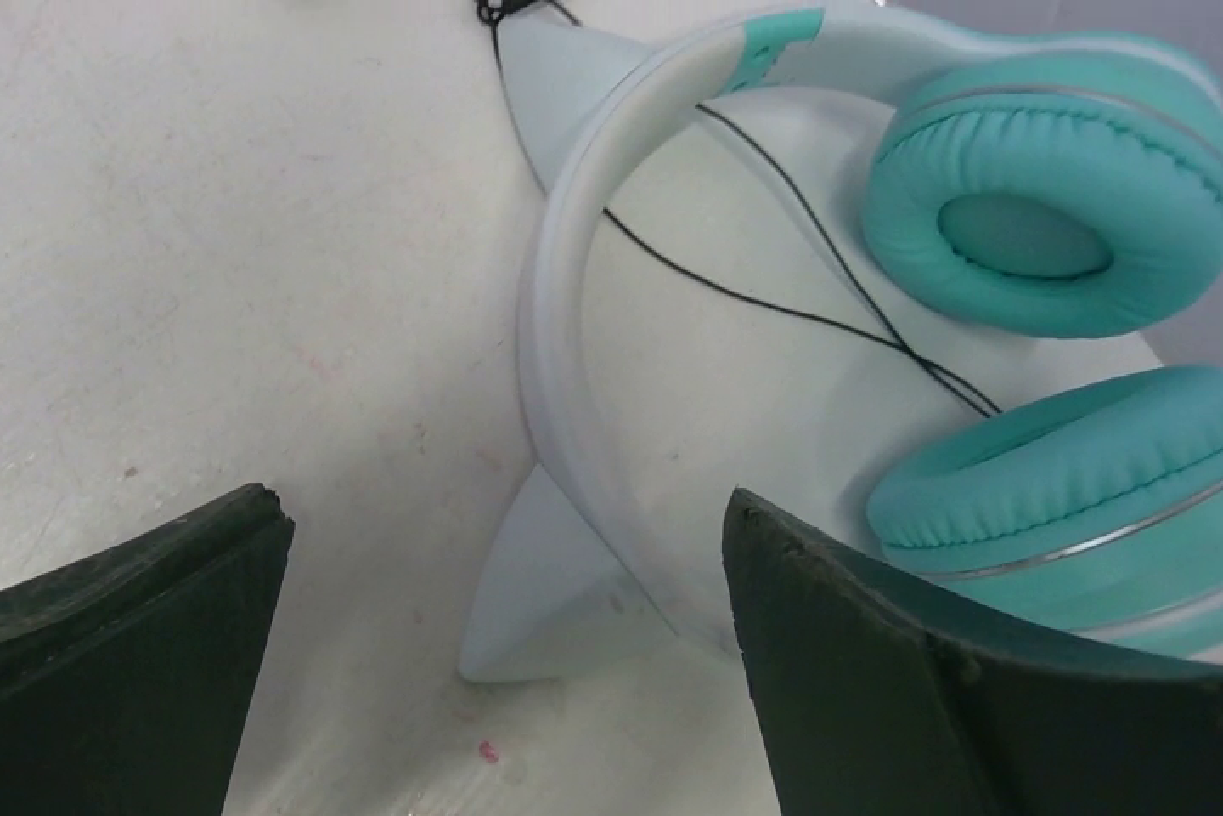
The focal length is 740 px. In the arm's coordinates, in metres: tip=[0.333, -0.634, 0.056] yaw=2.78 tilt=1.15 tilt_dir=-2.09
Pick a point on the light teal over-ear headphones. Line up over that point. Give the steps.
Light teal over-ear headphones: pixel (1053, 203)
Where the gripper would land: (462, 514)
Error right in the picture ≈ 0.125 m
Error up in the picture ≈ 0.072 m
Picture right, in the arm's axes = (cos(yaw), sin(yaw)) = (cos(2.78), sin(2.78)) = (-0.935, 0.354)
Picture up, in the arm's axes = (-sin(yaw), cos(yaw)) = (-0.354, -0.935)
Move = error right × picture right + error up × picture up = 0.125 × (-0.935, 0.354) + 0.072 × (-0.354, -0.935) = (-0.142, -0.023) m
New position = tip + move = (0.333, -0.634) + (-0.142, -0.023) = (0.191, -0.657) m
Distance to move = √((-0.142)² + (-0.023)²) = 0.144 m
Already lined up (within 0.02 m)? 0.144 ≥ 0.02, so no
